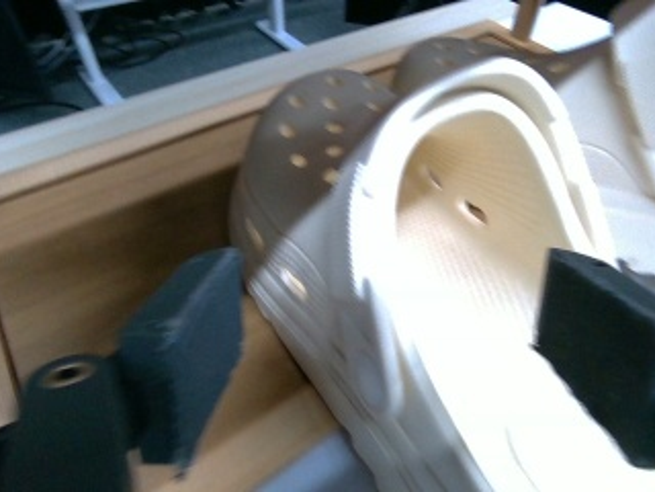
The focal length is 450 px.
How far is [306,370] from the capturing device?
187 mm

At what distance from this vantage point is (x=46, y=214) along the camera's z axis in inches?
9.98

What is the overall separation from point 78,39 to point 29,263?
1660mm

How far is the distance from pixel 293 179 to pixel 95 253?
12.1 cm

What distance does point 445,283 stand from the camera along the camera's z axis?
0.656 ft

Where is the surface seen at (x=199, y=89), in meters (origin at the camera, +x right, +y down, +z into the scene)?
(-0.106, -0.130, 0.374)

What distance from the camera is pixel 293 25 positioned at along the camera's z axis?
2040mm

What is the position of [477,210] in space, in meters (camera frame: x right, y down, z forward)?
(0.067, -0.016, 0.194)

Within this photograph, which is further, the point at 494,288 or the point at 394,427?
the point at 494,288

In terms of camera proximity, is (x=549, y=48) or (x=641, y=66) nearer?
(x=641, y=66)

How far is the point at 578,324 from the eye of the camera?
8.5 cm

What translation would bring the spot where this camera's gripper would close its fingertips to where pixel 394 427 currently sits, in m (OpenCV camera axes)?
(0.004, 0.046, 0.017)

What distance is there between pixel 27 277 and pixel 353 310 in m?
0.19

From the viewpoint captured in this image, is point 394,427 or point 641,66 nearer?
point 394,427

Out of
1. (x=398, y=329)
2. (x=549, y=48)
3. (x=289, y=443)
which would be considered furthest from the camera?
(x=549, y=48)

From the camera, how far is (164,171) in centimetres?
27.9

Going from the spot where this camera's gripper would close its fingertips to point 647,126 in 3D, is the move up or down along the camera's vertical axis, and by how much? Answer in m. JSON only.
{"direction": "up", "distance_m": 0.058}

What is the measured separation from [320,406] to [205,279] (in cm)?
11.5

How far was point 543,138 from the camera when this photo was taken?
153 millimetres

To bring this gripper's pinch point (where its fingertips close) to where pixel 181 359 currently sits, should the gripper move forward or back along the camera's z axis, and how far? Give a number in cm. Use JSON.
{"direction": "back", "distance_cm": 4.4}

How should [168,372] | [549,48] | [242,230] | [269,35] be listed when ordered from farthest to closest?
[269,35] → [549,48] → [242,230] → [168,372]

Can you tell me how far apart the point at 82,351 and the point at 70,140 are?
0.19 metres

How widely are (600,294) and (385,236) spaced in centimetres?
5.5

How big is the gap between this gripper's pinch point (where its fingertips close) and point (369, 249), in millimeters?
10

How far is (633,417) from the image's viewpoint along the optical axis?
0.229 ft

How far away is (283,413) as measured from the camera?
7.01 inches

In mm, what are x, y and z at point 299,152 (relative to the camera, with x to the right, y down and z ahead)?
(-12, -40, 193)
